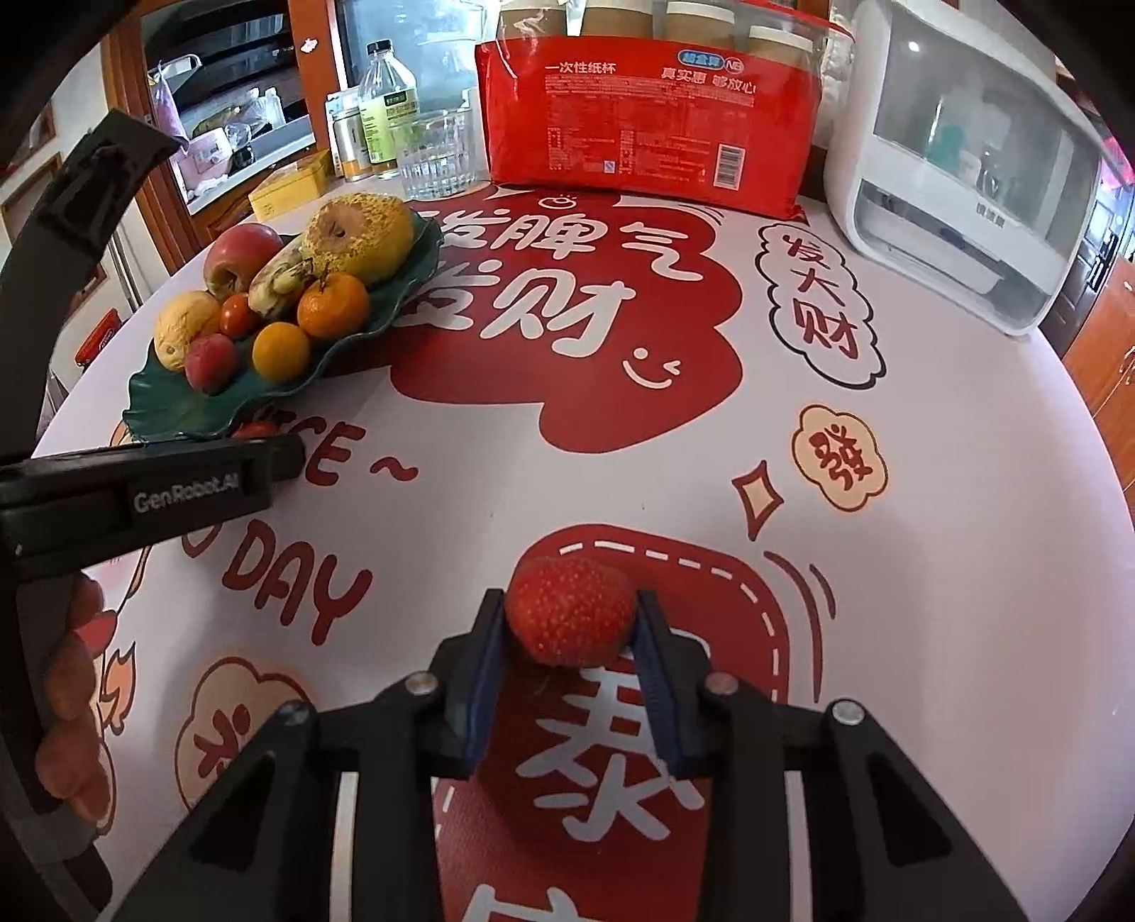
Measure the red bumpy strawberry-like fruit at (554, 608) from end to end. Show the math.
True size ≈ 3.2 cm
Opposite edges: (506, 602), (634, 618)
Apparent size = √((634 − 506)² + (618 − 602)²) = 129 px
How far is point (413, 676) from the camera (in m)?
0.076
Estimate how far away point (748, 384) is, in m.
0.182
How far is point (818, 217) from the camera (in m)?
0.321
